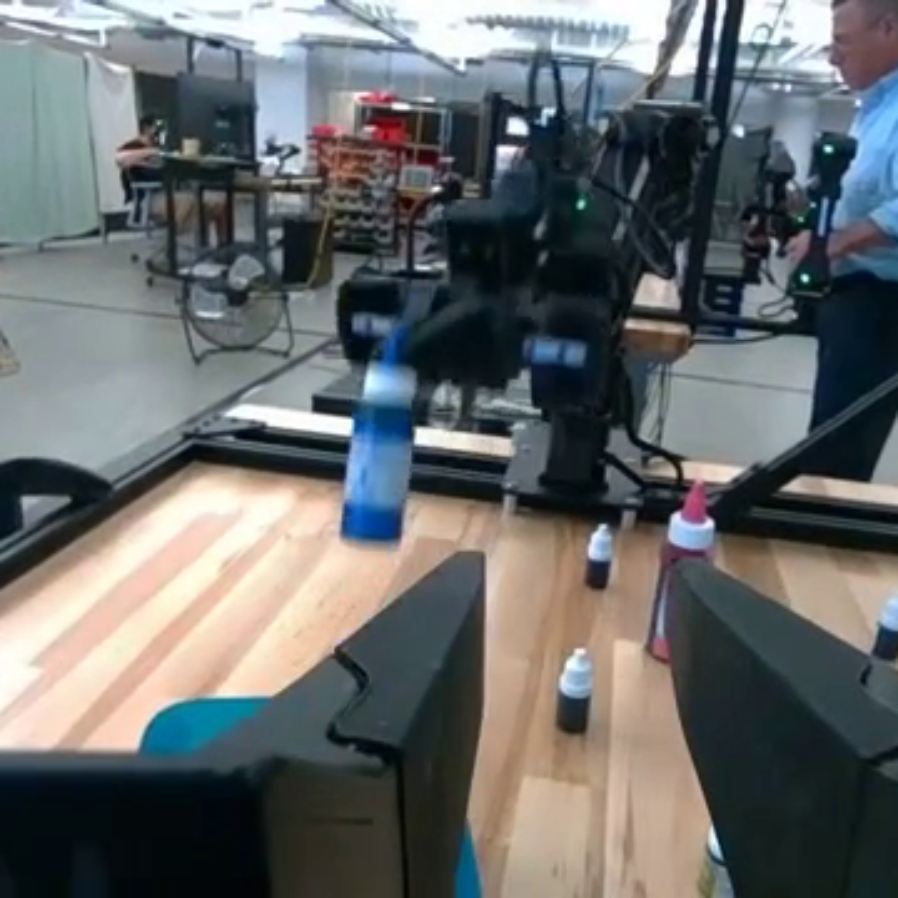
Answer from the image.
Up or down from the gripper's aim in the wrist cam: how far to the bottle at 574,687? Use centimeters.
Roughly 22.0 centimeters down.
